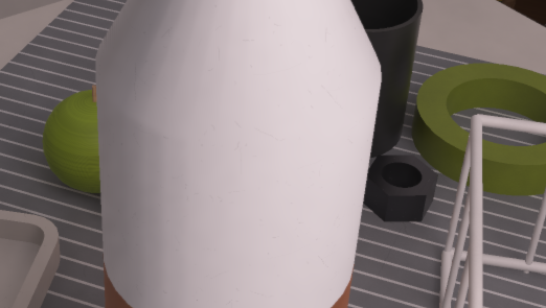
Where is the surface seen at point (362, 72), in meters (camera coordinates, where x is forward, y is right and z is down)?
(0.314, 0.026, -0.024)

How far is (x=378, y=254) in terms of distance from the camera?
61.0 centimetres

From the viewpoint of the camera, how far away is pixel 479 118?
1.799 ft

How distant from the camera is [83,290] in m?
0.572

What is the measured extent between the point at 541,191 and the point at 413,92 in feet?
0.413

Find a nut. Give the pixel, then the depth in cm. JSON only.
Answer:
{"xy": [397, 198], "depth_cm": 62.2}

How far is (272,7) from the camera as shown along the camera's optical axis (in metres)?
0.291

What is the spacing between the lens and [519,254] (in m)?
0.618

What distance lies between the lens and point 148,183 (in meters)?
0.313

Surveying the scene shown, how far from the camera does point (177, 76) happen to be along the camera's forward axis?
295 mm

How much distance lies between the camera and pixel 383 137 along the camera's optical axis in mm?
677

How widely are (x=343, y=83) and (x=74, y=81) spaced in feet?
1.482

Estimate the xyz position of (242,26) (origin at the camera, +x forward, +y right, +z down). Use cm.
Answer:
(29.0, -0.8, -3.5)
